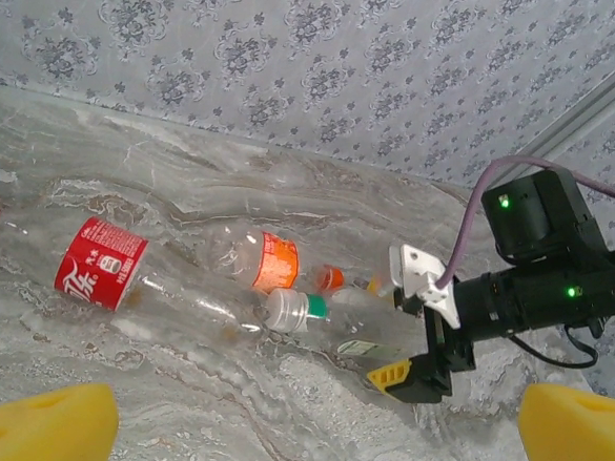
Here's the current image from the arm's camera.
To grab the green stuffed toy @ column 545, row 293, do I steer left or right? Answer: Not visible
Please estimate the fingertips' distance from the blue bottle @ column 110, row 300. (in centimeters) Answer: Not in the image
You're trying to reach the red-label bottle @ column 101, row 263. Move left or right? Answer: Left
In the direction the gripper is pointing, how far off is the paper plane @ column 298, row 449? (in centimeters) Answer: Not visible
